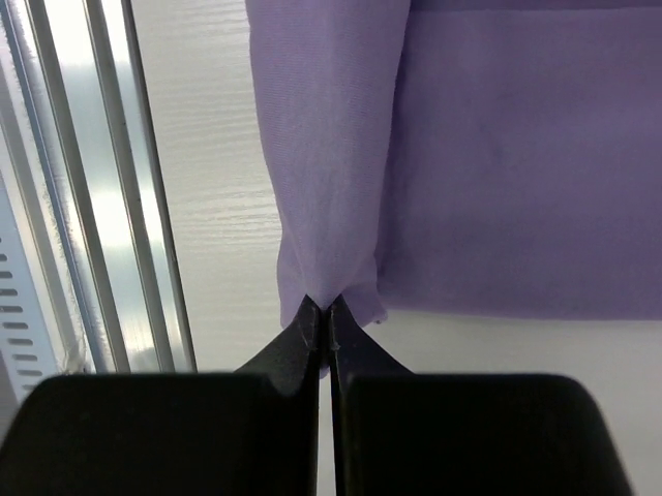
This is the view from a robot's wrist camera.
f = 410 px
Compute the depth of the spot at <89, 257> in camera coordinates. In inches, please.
8.8 in
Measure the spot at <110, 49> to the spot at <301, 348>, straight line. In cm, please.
17.9 cm
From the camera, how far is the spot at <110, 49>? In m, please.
0.188 m
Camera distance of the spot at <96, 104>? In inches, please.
7.8 in
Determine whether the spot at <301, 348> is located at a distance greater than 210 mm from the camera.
no
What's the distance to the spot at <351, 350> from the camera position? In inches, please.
3.7 in
